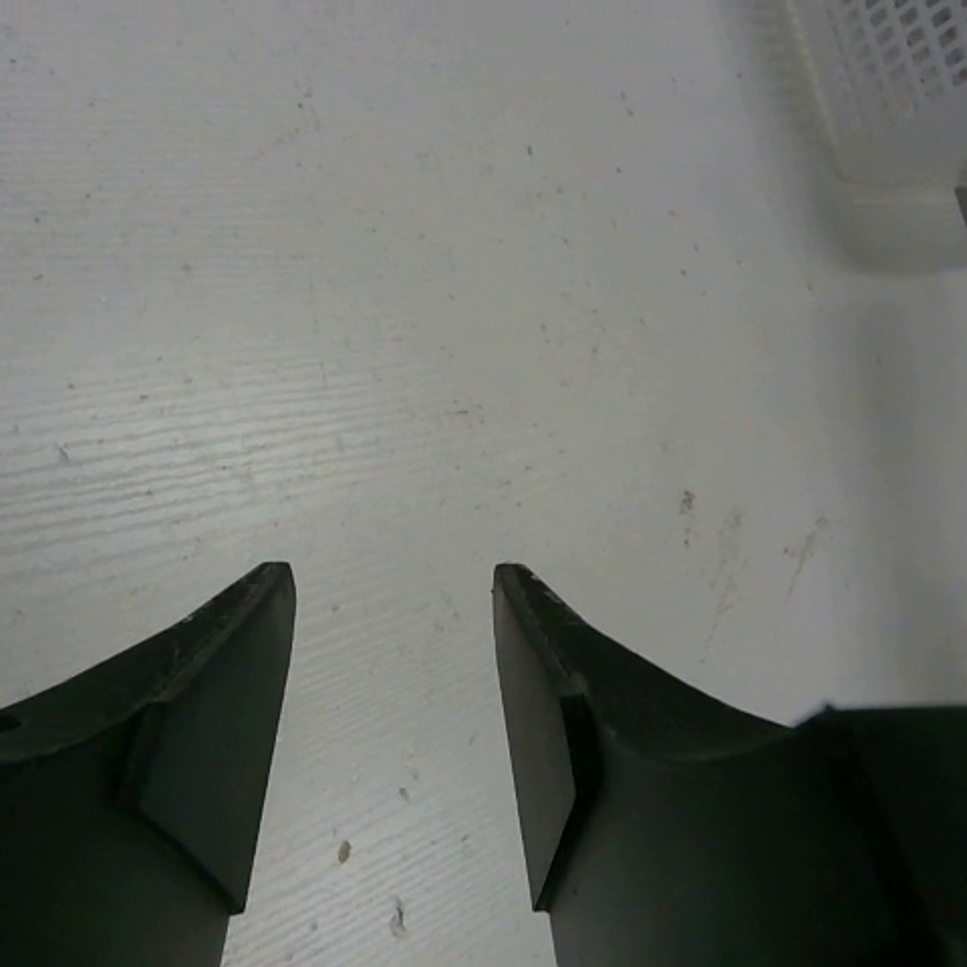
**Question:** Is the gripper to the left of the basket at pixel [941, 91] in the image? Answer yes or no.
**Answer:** yes

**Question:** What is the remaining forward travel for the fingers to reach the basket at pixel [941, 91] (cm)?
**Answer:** approximately 32.7cm

